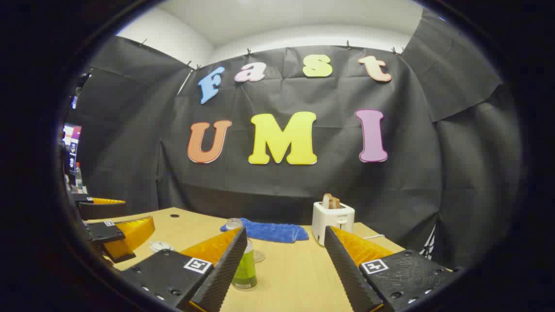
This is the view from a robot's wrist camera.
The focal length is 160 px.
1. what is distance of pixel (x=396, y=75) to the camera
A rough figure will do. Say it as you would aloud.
Six hundred fifty-four millimetres
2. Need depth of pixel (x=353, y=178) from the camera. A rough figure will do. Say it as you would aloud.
Six hundred forty-five millimetres
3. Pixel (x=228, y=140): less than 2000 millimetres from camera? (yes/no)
Yes
